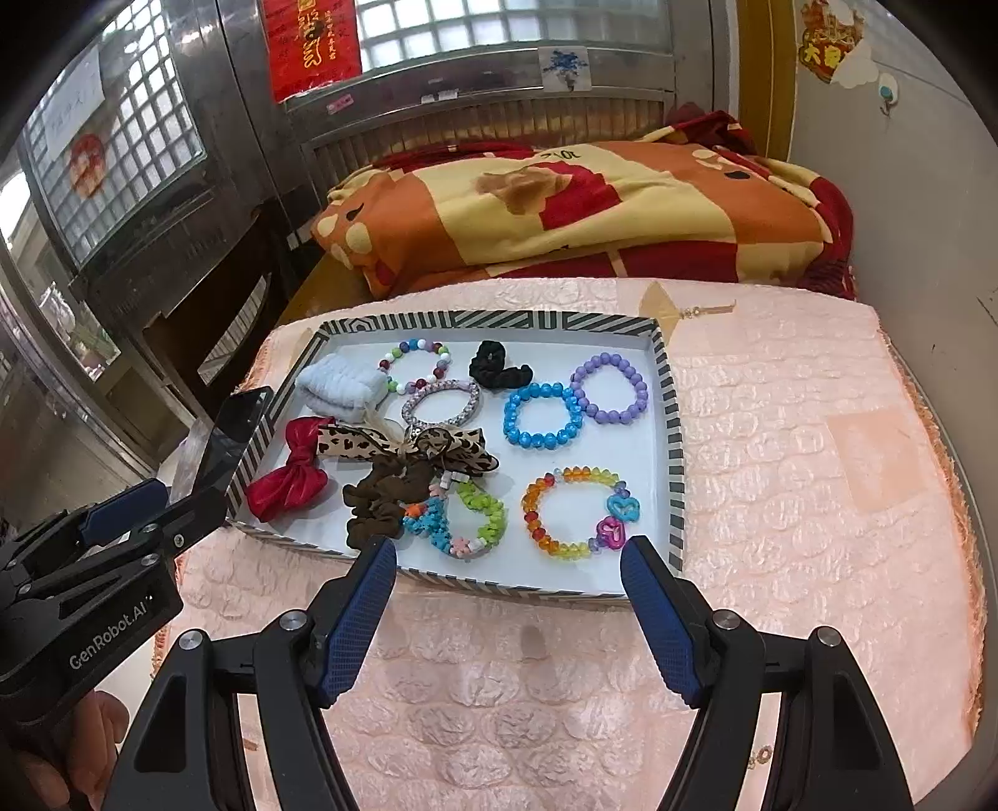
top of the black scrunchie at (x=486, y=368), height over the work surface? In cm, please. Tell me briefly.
It reaches 2 cm.
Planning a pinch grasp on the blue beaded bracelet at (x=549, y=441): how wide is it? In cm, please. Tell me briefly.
It measures about 6 cm.
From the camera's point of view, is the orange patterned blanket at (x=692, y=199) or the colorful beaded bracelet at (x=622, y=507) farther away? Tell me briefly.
The orange patterned blanket is farther.
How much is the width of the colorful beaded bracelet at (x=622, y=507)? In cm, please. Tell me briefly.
The colorful beaded bracelet at (x=622, y=507): about 7 cm.
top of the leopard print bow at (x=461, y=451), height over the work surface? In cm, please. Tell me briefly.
It reaches 4 cm.
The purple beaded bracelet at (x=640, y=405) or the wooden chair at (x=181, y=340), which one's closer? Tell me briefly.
The purple beaded bracelet, it seems.
